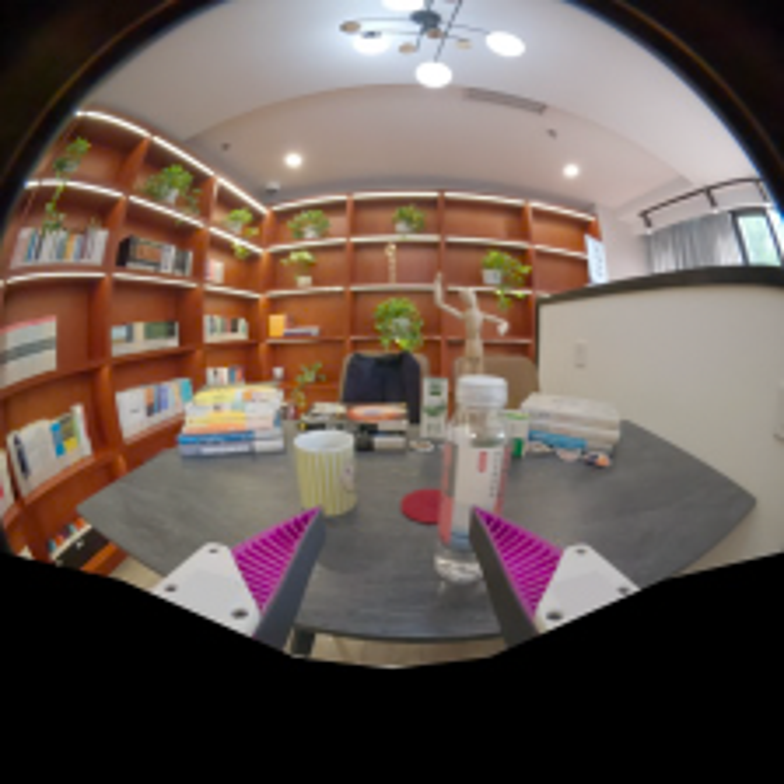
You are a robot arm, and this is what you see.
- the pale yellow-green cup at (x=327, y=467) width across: 2.8 inches
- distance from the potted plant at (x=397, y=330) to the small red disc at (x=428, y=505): 86.1 inches
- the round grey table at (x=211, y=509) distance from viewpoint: 13.7 inches
